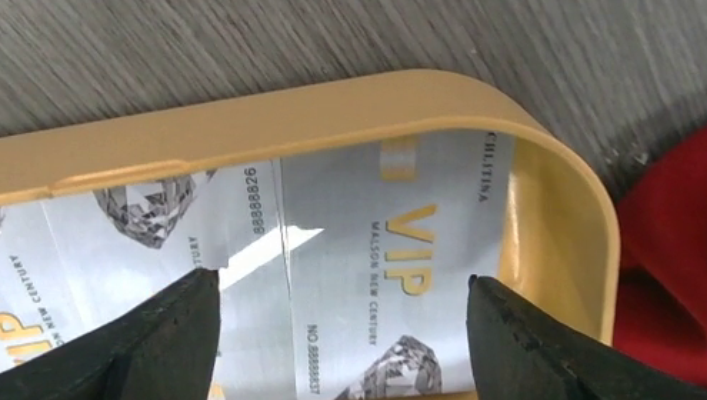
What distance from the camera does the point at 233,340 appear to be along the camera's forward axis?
16.5 centimetres

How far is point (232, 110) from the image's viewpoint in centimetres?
13.4

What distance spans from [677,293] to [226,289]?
0.11m

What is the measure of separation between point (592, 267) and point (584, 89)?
0.157 ft

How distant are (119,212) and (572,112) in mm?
116

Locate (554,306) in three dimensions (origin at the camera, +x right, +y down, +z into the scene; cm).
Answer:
(5.3, 2.8, 16.1)

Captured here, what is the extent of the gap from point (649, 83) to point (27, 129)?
0.16 meters

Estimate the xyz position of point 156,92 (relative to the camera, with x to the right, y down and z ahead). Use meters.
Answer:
(-0.048, -0.026, 0.149)

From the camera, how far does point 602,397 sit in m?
0.07

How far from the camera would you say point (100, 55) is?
144 mm

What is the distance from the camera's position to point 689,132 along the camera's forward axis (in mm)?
166

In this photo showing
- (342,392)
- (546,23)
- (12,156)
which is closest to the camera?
(12,156)

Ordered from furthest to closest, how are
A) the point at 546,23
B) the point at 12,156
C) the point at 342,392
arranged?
the point at 342,392
the point at 546,23
the point at 12,156

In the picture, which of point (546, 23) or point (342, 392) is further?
point (342, 392)

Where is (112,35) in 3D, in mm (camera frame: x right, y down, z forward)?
(-56, -38, 142)

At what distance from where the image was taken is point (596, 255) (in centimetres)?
13.5

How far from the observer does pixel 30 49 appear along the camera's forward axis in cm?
14.2

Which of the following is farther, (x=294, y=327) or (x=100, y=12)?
(x=294, y=327)

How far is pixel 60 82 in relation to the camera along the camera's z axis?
0.15 meters

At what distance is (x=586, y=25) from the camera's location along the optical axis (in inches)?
5.91

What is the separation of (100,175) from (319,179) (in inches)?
1.94

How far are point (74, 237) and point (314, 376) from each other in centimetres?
7.3
